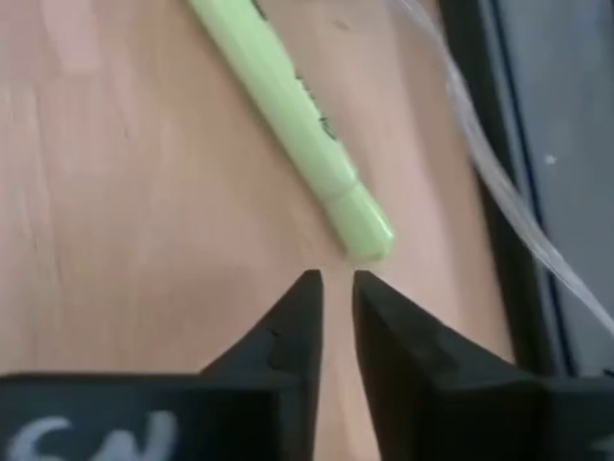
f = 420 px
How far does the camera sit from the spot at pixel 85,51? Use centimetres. 11 centimeters
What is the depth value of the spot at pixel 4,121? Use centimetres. 10 centimeters
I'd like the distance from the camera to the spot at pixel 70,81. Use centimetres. 11 centimeters
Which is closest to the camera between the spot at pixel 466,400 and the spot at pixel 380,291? The spot at pixel 466,400
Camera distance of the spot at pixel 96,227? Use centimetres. 11 centimeters
